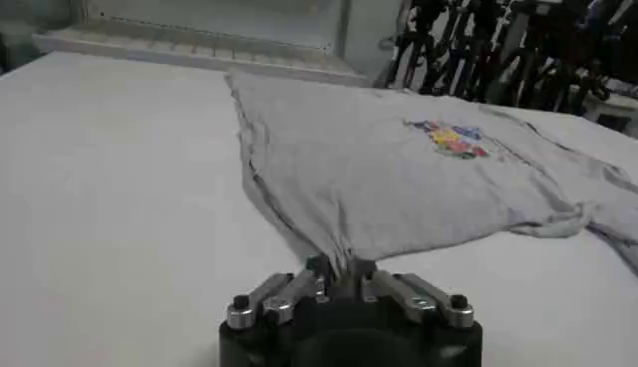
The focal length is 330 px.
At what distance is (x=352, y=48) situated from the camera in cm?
144.0

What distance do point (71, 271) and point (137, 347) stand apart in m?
0.080

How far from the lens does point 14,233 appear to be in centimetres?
24.1

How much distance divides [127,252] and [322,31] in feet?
4.038

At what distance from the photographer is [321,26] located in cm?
125.8

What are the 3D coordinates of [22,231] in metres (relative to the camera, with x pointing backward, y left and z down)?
(-0.243, 0.222, 0.033)

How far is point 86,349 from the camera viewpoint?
0.186 meters

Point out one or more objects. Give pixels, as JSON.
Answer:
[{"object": "cloth", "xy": [399, 170]}]

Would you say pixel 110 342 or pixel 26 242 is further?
pixel 26 242

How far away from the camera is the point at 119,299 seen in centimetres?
21.4

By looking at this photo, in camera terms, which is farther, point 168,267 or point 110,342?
point 168,267

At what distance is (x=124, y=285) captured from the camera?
0.222m

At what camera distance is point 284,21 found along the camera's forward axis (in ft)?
3.898

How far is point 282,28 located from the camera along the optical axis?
1200 mm

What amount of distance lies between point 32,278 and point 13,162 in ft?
0.496

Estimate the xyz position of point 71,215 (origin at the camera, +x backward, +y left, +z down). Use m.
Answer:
(-0.262, 0.200, 0.023)

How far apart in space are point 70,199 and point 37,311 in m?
0.107
